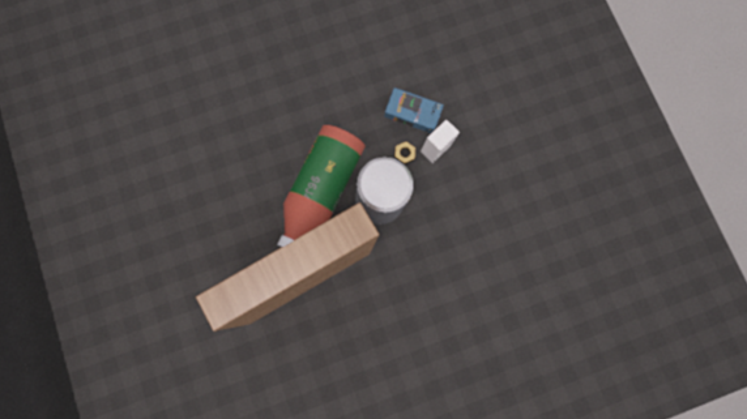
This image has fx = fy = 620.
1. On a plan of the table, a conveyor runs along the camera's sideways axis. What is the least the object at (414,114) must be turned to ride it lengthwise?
Approximately 20°
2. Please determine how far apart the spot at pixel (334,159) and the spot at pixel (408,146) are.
Approximately 12 cm
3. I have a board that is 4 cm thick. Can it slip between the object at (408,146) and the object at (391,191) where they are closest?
No
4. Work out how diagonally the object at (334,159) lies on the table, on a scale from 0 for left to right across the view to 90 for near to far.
Approximately 65°
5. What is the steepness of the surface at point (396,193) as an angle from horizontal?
Approximately 0°
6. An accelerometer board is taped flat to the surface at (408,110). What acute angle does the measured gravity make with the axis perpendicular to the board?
Approximately 0°
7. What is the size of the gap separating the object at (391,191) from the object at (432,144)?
Approximately 6 cm
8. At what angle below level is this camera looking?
Approximately 81°
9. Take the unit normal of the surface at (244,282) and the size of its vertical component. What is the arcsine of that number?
Approximately 90°
